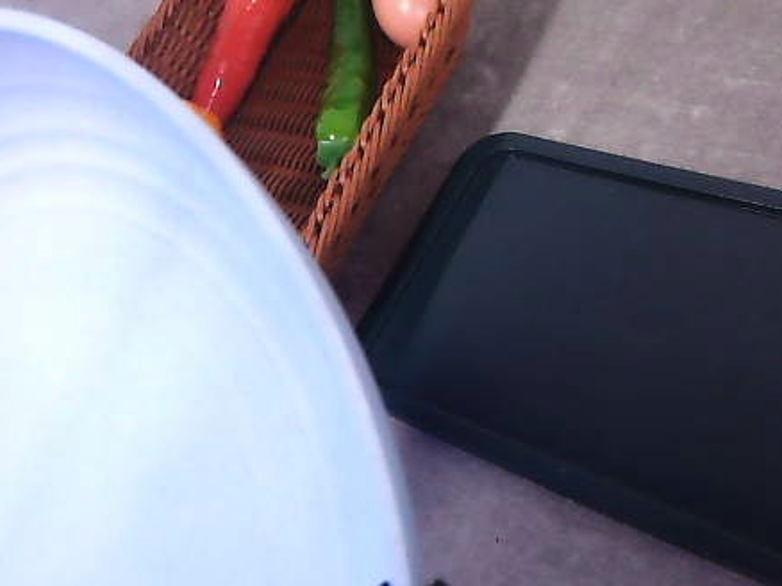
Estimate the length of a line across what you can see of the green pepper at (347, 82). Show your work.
Physical size ≈ 2.5 cm
Edges: (328, 80), (372, 86)
Size in pixels = √((372 - 328)² + (86 - 80)²) = 44 px
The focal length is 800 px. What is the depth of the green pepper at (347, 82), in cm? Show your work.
Distance = focal length × physical size / size in pixels = 800 × 2.5 / 44 = 45.5 cm
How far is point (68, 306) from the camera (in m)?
0.179
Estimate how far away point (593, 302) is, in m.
0.370
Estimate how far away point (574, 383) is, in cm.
35.6
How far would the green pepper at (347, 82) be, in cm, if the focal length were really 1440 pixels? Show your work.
Distance = focal length × physical size / size in pixels = 1440 × 2.5 / 44 = 81.8 cm
